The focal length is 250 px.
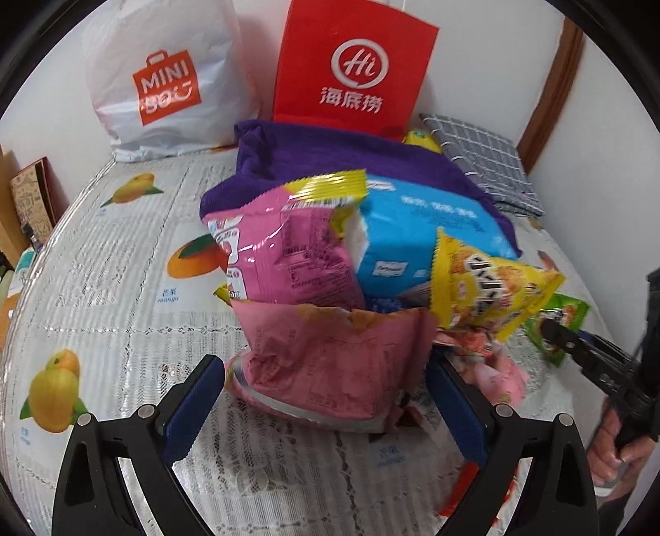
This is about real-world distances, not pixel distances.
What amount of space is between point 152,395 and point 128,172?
0.310m

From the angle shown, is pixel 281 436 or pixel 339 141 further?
pixel 339 141

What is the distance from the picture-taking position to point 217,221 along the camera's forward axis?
0.456 ft

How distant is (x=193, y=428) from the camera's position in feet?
0.241

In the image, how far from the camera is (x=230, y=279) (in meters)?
0.126

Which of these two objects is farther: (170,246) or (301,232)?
(170,246)

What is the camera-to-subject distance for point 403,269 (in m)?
0.166

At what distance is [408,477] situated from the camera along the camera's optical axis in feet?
0.352

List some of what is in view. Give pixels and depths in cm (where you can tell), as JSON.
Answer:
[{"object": "larger pink bag", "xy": [289, 248], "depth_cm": 12.5}, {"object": "crumpled pink packet", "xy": [330, 363], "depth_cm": 9.8}, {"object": "yellow packet", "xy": [487, 289], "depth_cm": 11.3}, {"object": "fruit-print bed cover", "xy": [124, 297], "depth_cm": 14.3}, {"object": "green snack packet", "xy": [565, 318]}, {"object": "blue tissue pack", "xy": [417, 231], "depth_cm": 15.5}]

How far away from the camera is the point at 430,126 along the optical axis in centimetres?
39.9

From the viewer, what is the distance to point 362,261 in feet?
0.507

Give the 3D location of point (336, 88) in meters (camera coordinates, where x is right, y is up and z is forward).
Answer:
(0.017, 0.292, 0.290)

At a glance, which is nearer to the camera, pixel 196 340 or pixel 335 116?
pixel 196 340

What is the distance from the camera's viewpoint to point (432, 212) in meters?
0.172

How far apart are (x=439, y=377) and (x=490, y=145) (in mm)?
622

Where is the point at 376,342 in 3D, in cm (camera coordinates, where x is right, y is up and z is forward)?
(2.0, -2.2, 9.7)

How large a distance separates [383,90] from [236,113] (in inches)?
8.77

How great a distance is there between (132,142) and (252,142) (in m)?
0.208
